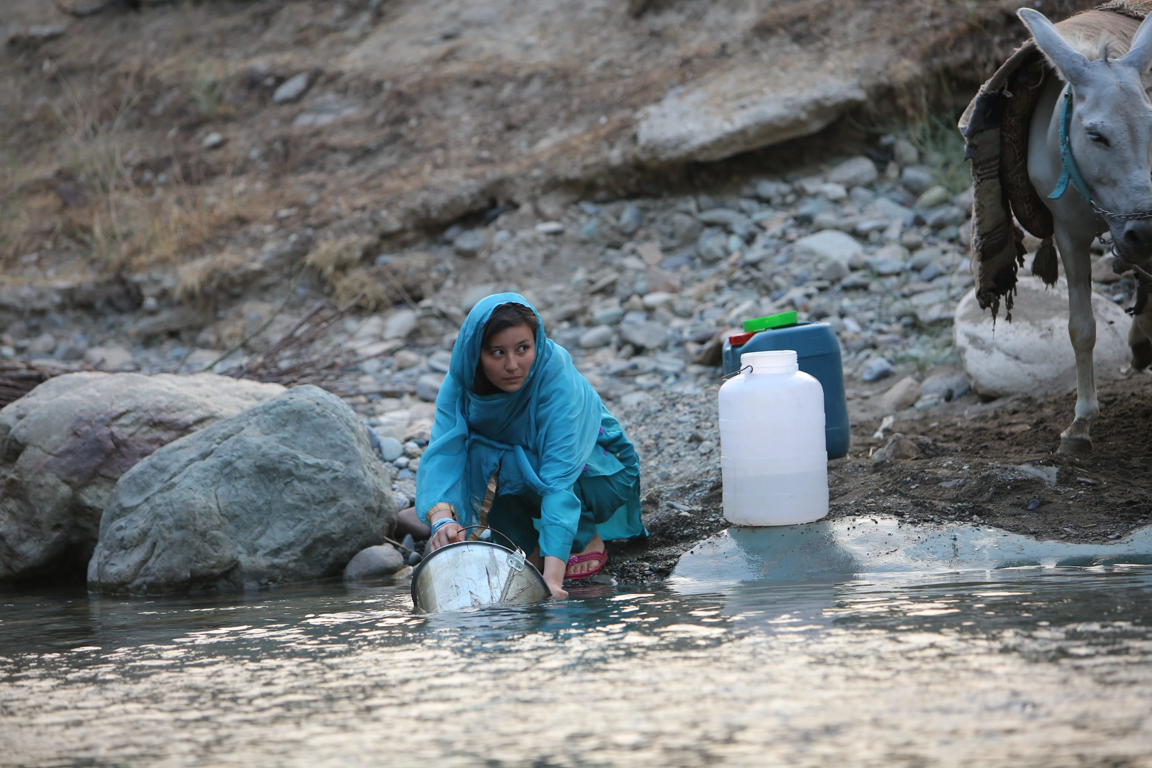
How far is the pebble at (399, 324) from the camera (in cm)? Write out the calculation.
Opposite edges: (383, 324), (417, 324)
Actual span ≈ 31.6 cm
Apparent span = 417 − 383 = 34 px
Focal length ≈ 2160 px
Depth = focal length × actual span ÷ apparent span = 2160 × 31.6 ÷ 34 = 2007.5 cm
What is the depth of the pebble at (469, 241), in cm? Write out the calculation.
Opposite edges: (453, 243), (485, 243)
Actual span ≈ 32.9 cm
Apparent span = 485 − 453 = 32 px
Depth = focal length × actual span ÷ apparent span = 2160 × 32.9 ÷ 32 = 2220.8 cm
